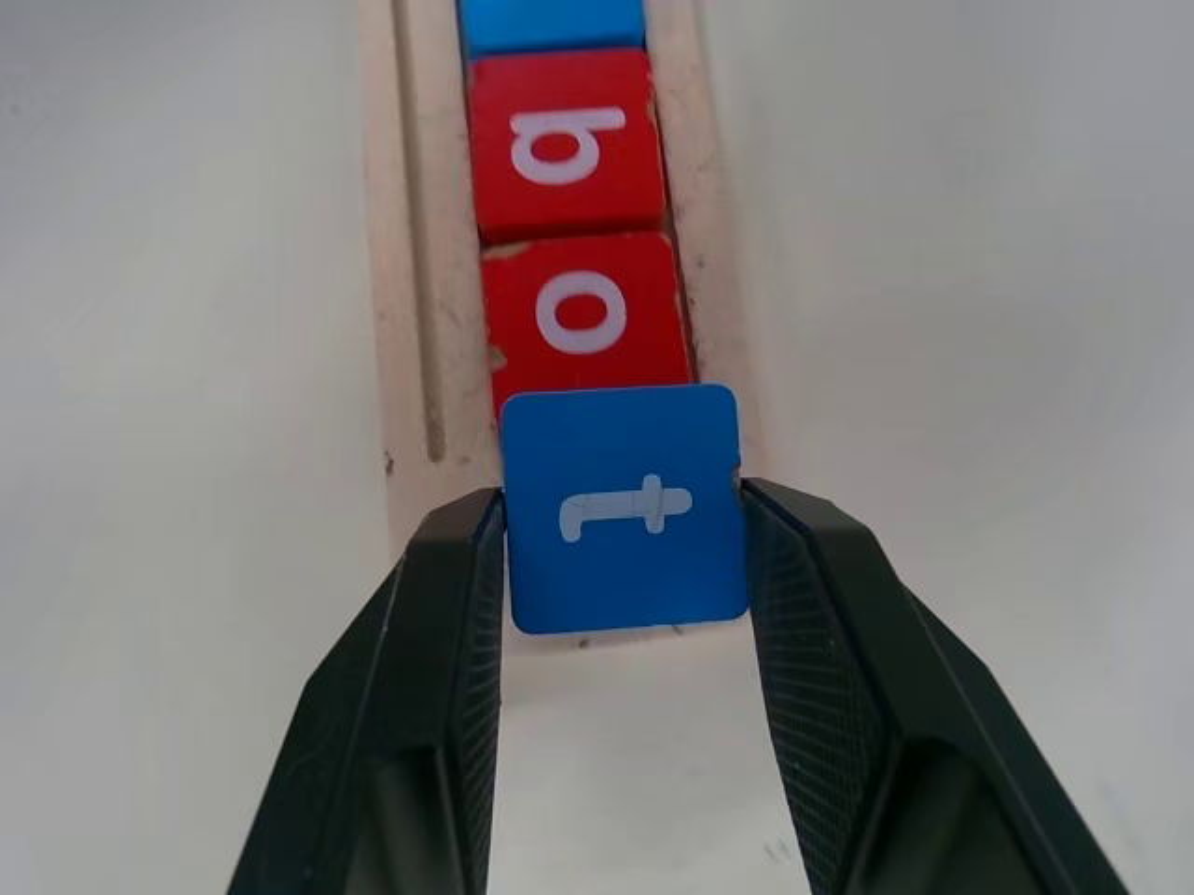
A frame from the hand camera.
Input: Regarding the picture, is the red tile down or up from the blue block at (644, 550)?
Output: up
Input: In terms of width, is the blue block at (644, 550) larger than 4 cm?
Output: no
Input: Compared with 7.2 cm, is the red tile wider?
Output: no
